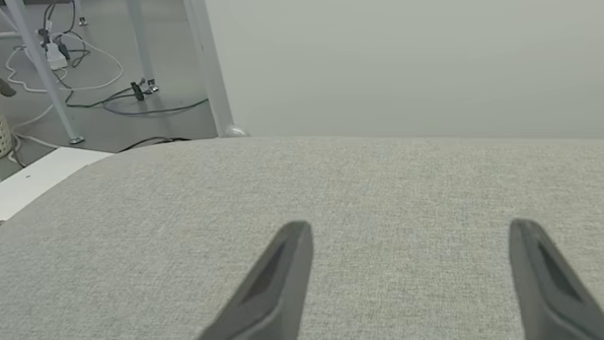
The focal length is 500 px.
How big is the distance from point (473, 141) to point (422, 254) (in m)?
0.163

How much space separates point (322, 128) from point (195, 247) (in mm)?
419

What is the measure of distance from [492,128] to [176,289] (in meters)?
0.486

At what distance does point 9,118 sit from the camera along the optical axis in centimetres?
158.1

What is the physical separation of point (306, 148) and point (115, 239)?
0.165 metres

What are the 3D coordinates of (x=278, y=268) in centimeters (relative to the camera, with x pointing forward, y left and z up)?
(9.2, 0.4, -1.8)

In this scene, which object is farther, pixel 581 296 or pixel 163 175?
pixel 163 175

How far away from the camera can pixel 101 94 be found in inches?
66.10

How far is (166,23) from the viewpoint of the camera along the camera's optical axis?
2362 millimetres

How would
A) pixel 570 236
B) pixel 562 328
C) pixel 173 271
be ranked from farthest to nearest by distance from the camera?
1. pixel 173 271
2. pixel 570 236
3. pixel 562 328

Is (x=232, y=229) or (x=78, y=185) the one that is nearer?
(x=232, y=229)

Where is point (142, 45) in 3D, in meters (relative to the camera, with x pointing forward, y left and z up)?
(1.597, 0.465, 0.369)

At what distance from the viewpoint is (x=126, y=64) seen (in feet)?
6.328

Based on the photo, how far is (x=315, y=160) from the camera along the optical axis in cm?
40.0

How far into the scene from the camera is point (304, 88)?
0.688m

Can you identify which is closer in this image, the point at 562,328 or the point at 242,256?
the point at 562,328

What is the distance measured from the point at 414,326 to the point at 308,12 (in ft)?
1.593

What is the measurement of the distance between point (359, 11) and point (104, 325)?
46.6 cm

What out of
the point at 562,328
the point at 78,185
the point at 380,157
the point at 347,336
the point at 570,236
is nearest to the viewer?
the point at 562,328

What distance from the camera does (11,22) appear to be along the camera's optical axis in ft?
7.996

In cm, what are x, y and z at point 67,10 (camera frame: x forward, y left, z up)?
(264.6, 111.6, 76.5)

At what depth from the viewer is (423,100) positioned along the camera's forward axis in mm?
642

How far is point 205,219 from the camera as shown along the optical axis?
343mm
